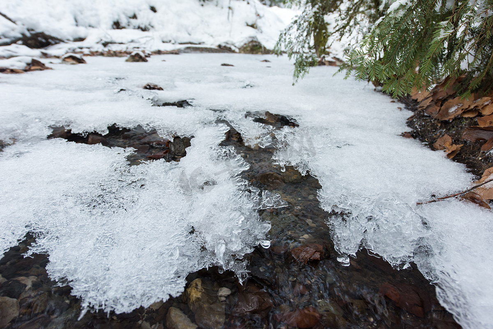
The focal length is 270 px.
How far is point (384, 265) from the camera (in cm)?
37.5
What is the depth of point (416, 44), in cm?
52.7
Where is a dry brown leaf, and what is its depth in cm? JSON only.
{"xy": [453, 108], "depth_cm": 61.0}
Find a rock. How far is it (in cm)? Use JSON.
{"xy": [253, 302], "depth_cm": 34.1}
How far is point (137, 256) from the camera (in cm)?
35.8
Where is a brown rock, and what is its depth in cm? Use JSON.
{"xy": [407, 298], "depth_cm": 33.8}
